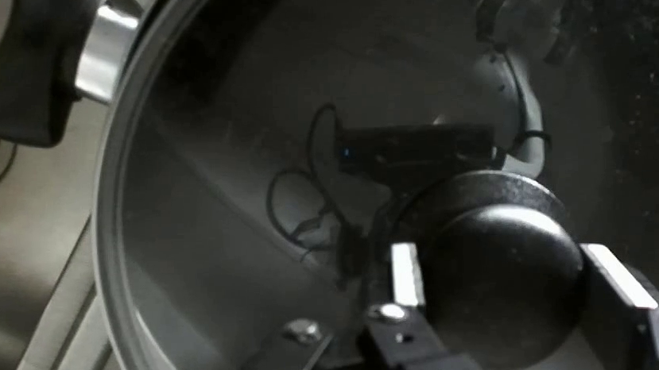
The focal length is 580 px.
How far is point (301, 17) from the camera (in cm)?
19.4
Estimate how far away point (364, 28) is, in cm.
19.7
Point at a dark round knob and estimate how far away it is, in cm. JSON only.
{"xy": [506, 296], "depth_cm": 15.8}
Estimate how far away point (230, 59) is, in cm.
19.6
